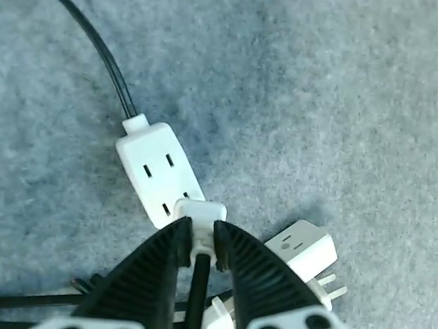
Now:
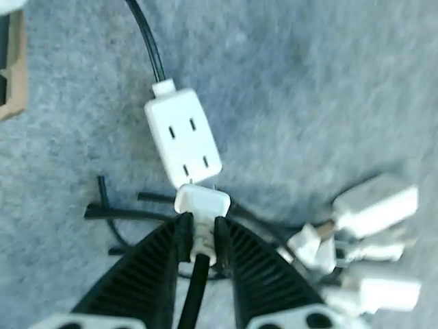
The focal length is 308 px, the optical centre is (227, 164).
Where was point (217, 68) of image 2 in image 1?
[77, 117]
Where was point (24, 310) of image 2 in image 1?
out of view
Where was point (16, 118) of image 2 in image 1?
out of view
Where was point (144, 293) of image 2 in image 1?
on the gripper
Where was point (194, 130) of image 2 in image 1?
moved
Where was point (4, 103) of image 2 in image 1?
out of view
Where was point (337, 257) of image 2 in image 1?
hidden
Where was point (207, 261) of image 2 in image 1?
on the gripper
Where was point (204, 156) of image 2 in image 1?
moved
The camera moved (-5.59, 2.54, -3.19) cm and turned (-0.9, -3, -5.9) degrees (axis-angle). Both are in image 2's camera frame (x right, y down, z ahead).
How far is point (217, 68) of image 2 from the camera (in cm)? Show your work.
In image 1: (77, 117)
Lens distortion: small
Without the rotation = (77, 117) rotated by (0.9, 3, 5.9) degrees = (102, 99)
Shift in x = 102 - 217 = -115 px
Pixels from centre = 102 - 227 = -125 px
Depth = (focal length * move right - pixels from centre * move ahead) / shift = (308 * (-5.59) - (-125) * (-3.19)) / (-115) = (-1721.72 - 398.75) / (-115) = -2120.47 / (-115) = 18.4 cm
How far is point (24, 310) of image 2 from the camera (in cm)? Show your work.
In image 1: out of view, so can't triangulate
Depth by eye: about 17.8 cm
